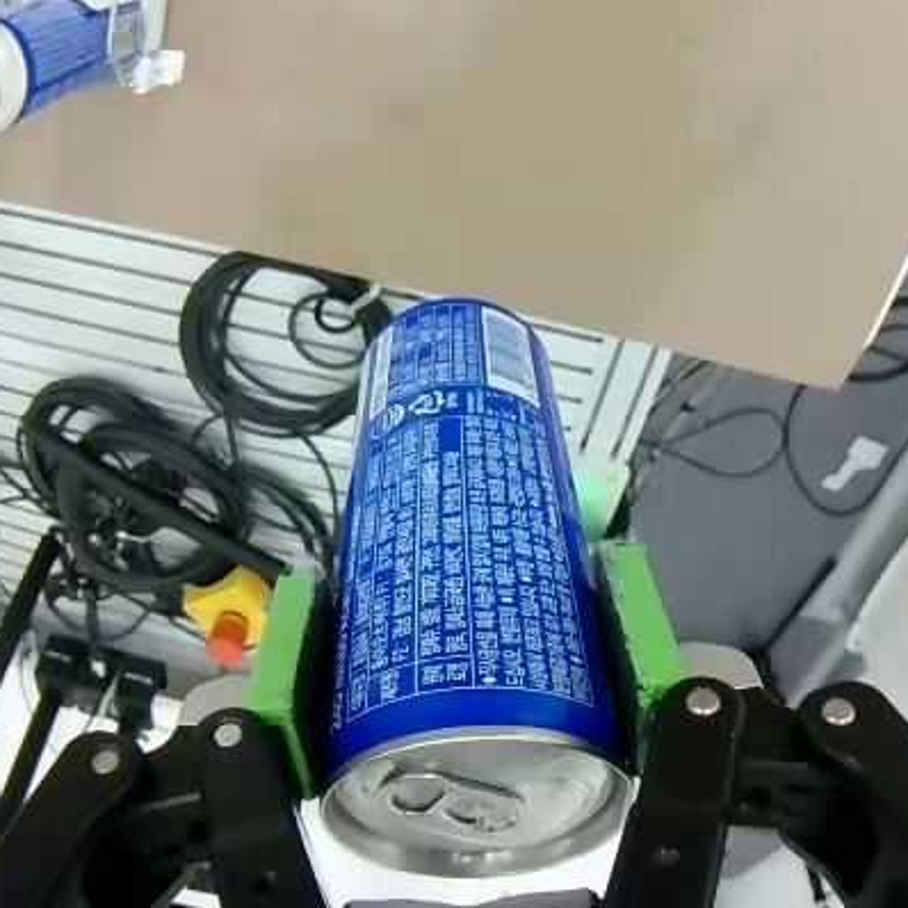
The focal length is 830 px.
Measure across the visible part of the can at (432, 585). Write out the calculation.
Physical size ≈ 4.2 cm
Opposite edges: (342, 578), (592, 598)
Size in pixels = √((592 − 342)² + (598 − 578)²) = 251 px
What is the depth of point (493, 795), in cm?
11.0
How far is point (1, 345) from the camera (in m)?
0.652
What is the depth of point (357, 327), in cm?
65.1
